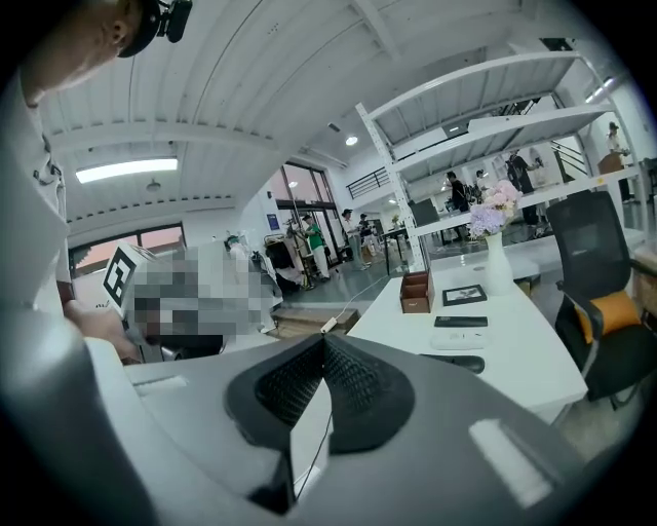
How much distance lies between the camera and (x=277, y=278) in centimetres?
360.7

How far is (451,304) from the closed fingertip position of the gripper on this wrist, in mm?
572

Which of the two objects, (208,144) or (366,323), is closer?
(366,323)

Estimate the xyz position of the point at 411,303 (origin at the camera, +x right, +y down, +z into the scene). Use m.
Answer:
(0.310, 0.166, 0.506)

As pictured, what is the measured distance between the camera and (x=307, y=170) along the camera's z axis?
565.9 centimetres

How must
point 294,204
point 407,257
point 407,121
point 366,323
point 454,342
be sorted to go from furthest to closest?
point 294,204, point 407,257, point 407,121, point 366,323, point 454,342

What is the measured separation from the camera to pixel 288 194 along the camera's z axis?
4.776m

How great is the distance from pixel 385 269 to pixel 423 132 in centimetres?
244.8

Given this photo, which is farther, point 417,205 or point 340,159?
point 340,159

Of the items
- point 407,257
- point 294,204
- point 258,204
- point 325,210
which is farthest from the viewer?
point 325,210

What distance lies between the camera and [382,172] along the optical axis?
5.539 m

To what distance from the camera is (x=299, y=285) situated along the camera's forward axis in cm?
386.5

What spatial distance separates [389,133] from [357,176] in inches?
228.02

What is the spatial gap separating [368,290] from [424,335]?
197.4 centimetres

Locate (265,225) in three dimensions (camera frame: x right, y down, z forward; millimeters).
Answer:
(-1501, -805, 3741)

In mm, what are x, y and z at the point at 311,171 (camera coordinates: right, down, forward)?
(-536, -3464, 5765)

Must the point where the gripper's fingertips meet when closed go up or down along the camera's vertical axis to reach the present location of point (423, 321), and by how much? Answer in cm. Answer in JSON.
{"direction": "down", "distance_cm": 15.6}

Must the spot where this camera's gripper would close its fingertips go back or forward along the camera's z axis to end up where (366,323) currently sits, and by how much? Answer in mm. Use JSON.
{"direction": "forward", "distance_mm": 463}

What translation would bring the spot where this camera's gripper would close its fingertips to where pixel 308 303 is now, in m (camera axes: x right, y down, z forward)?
(-0.280, 0.751, 2.528)

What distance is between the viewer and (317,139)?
4.510 meters

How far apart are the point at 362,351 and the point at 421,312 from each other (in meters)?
0.545

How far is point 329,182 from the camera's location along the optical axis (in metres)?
6.162

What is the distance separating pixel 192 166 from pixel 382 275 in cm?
363.7

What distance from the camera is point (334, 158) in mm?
5559

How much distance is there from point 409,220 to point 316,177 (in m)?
5.934

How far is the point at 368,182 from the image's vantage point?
238.13 inches

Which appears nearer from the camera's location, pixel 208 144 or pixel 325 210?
pixel 208 144
